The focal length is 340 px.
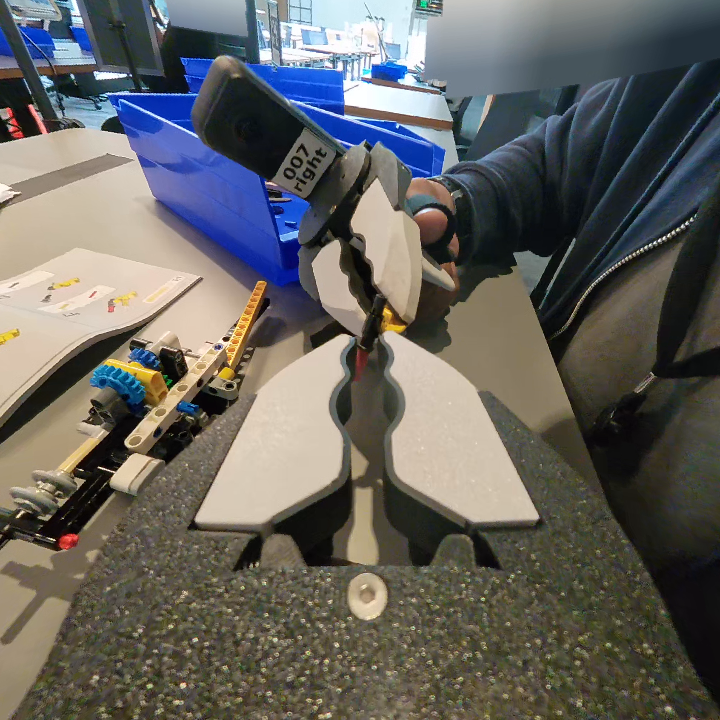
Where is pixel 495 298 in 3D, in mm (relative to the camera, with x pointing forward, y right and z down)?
(345, 138, -63)

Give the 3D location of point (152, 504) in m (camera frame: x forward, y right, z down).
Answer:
(0.068, -0.040, 0.028)

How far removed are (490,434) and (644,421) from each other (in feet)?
0.580

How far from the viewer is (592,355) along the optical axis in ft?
0.803

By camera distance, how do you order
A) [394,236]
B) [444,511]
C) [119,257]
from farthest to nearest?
[119,257], [394,236], [444,511]

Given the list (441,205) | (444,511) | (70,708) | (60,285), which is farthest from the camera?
(60,285)

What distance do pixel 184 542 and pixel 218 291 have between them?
28.0 cm

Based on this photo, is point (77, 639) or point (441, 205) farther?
point (441, 205)

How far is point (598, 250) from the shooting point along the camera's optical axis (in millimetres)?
285

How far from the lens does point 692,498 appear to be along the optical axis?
0.515ft

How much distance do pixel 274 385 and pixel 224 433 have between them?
2.0 cm

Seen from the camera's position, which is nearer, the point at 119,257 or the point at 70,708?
the point at 70,708

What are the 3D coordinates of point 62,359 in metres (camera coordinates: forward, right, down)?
(0.209, -0.176, 0.000)

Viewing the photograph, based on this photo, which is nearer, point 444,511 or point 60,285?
point 444,511

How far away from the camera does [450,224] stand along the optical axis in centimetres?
20.7

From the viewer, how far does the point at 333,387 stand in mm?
97

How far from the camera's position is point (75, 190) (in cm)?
43.5

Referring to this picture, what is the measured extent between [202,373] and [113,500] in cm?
7.3

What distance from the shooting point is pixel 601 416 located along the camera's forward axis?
0.714 feet

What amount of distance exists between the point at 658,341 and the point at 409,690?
0.769 feet

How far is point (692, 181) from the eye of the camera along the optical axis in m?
0.210

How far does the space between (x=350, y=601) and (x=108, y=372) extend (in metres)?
0.149

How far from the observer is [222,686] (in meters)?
0.042
